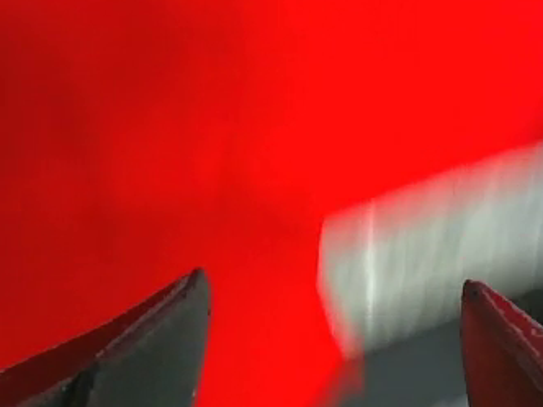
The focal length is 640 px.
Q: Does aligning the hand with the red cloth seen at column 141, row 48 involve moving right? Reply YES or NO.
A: NO
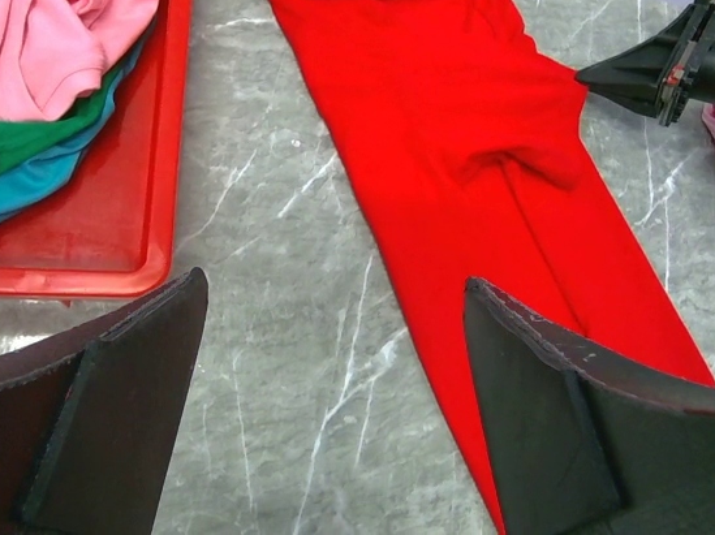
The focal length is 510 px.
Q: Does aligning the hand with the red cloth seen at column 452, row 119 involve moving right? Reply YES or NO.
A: YES
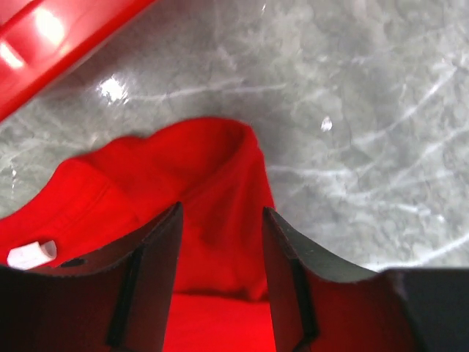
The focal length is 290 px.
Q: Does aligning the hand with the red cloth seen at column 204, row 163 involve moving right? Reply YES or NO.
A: NO
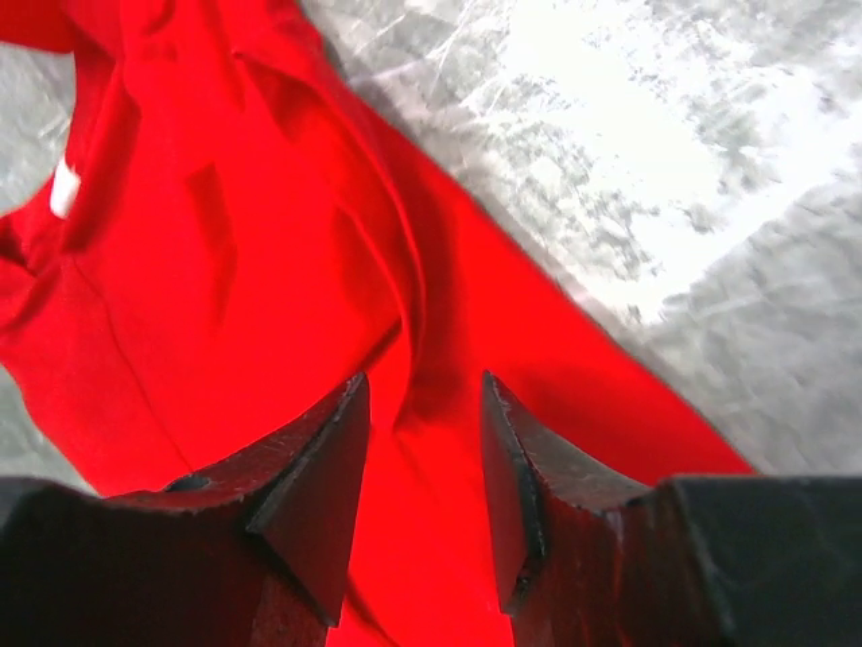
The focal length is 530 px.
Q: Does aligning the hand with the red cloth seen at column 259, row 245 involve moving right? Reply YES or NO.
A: NO
